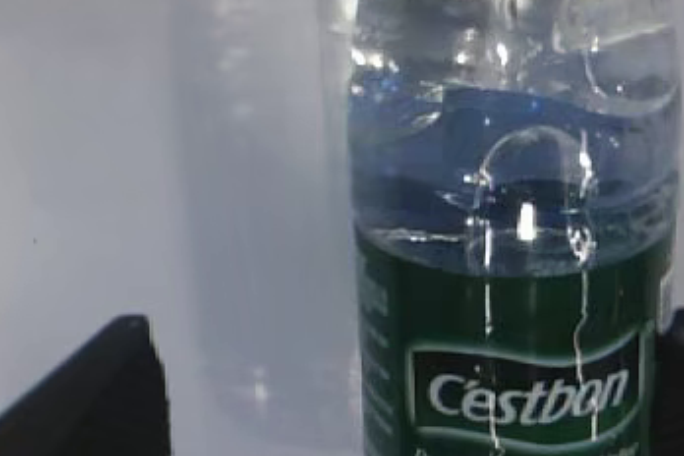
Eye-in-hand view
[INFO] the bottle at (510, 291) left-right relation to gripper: Right
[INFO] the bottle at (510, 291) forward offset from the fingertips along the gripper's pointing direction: 3.4 centimeters
